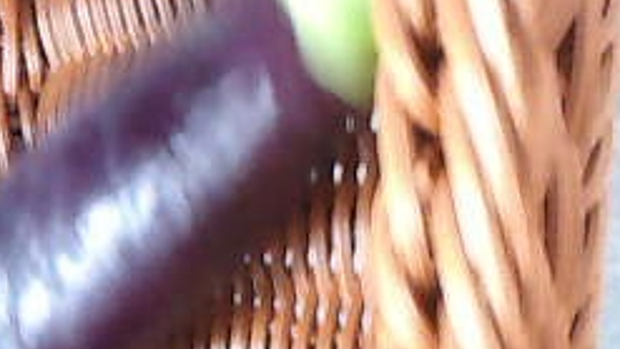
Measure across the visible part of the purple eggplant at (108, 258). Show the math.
True size ≈ 3.4 cm
Edges: (22, 156), (170, 331)
Size in pixels = √((170 - 22)² + (331 - 156)²) = 229 px
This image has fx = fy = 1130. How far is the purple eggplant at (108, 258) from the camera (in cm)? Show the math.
Depth = focal length × true size / size in pixels = 1130 × 3.4 / 229 = 16.8 cm
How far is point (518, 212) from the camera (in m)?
0.10
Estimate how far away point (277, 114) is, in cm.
15.0
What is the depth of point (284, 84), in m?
0.15
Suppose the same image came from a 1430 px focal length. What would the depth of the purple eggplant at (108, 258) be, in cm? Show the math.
Depth = focal length × true size / size in pixels = 1430 × 3.4 / 229 = 21.2 cm
